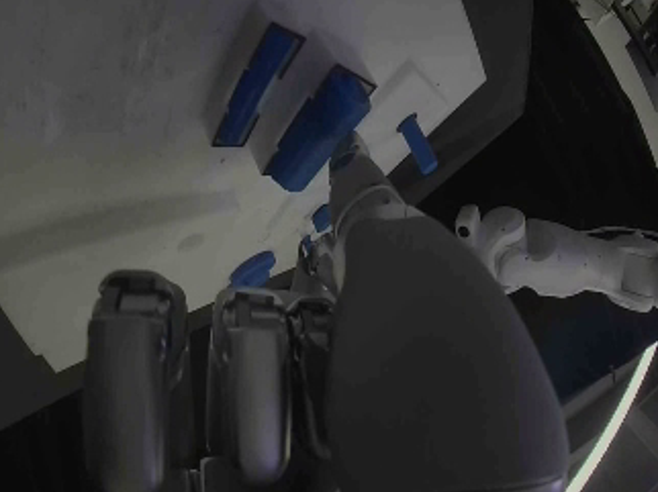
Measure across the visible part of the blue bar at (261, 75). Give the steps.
Actual size ≈ 5.0 cm
Endpoints: (224, 146), (286, 31)
Size in pixels = sqrt((286 - 224)^2 + (146 - 31)^2) = 131 px
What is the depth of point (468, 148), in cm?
52.3
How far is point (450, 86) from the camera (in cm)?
23.0
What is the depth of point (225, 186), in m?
0.166
